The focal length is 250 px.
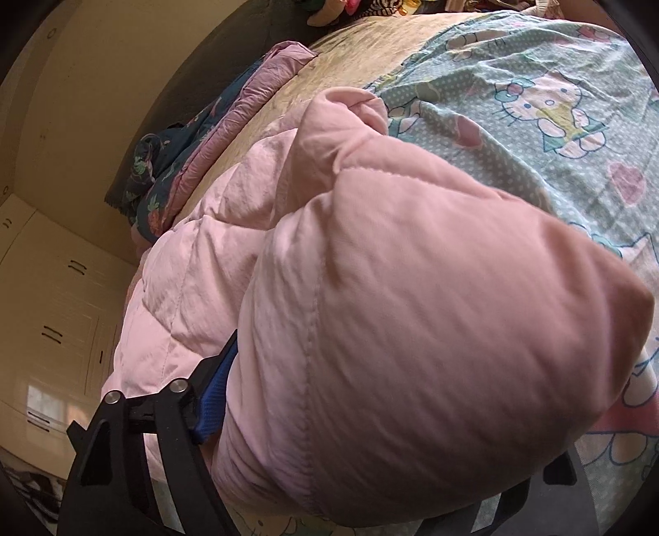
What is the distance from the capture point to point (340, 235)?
0.061 meters

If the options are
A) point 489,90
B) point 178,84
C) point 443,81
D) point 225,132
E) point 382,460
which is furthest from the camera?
point 178,84

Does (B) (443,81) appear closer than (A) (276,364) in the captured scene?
No

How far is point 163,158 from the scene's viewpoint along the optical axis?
107.4cm

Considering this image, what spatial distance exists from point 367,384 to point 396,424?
0.034 feet

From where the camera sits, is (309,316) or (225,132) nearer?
(309,316)

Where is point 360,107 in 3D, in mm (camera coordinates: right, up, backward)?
(15, 74, -97)

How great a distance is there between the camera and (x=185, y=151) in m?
0.929

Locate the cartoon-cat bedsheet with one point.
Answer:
(536, 135)

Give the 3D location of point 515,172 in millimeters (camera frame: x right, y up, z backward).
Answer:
(106, 55, -106)

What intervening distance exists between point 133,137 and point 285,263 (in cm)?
226.3

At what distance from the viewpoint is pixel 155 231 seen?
1.059 meters

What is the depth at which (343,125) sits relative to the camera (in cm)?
7.8

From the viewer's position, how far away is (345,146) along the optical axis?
0.073 meters

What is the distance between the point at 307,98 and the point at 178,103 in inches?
58.43

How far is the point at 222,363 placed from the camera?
0.080 m

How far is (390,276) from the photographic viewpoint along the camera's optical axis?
0.050 metres

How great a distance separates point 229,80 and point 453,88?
1.689 meters
